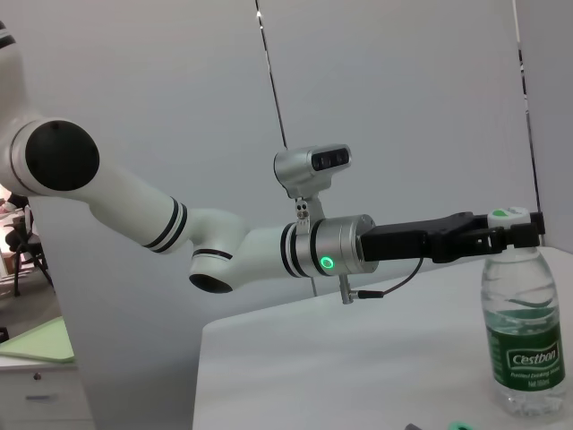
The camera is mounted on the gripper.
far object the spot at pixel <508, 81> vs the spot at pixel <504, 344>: the spot at pixel <508, 81>
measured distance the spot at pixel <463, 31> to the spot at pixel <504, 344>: 57.8 centimetres
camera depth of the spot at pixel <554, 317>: 45.8 centimetres
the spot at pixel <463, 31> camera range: 86.7 centimetres
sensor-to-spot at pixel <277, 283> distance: 89.3 centimetres
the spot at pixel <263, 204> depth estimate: 87.7 centimetres
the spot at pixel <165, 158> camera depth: 84.4 centimetres
